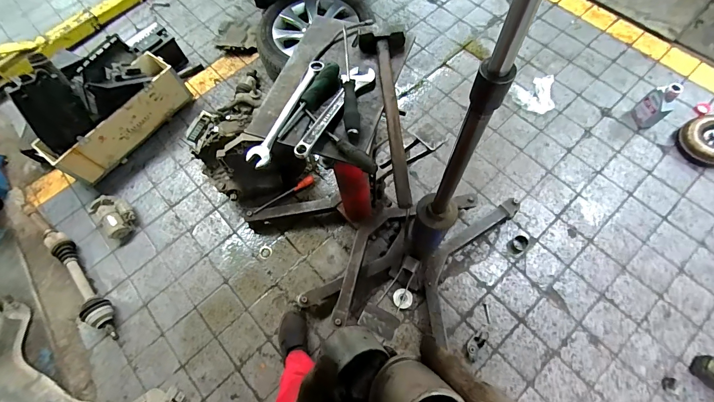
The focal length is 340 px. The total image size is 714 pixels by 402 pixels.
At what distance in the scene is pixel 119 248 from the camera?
4.894ft

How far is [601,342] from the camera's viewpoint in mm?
1267

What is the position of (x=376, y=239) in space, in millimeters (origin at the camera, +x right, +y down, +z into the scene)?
(82, 161, 1423)

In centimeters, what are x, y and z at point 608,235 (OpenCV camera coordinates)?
(104.6, 14.3, 141.2)

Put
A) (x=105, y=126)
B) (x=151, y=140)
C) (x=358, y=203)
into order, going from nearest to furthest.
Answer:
1. (x=358, y=203)
2. (x=105, y=126)
3. (x=151, y=140)

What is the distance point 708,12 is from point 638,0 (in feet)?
1.40

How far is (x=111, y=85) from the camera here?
1.46 metres

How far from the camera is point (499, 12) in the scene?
184.8 cm

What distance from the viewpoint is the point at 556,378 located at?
1228 millimetres

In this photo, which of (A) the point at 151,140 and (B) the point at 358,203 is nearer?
(B) the point at 358,203

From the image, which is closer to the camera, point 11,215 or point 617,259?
point 617,259

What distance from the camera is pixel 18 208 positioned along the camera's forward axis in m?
1.58

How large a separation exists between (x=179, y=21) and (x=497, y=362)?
2.37 meters

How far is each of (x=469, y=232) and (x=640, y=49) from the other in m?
1.39

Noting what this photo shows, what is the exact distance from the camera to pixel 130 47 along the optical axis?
1666mm

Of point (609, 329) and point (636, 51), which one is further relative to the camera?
point (636, 51)

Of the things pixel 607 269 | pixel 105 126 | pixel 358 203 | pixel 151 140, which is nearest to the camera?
pixel 358 203

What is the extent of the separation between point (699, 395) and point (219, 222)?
193.7 cm

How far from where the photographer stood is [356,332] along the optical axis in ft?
1.10

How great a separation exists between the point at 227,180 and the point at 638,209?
1.74 meters

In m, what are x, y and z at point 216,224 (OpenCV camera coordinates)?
(-0.628, 0.105, 1.520)

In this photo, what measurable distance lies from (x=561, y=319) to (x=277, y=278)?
44.43 inches

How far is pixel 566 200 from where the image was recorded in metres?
1.47
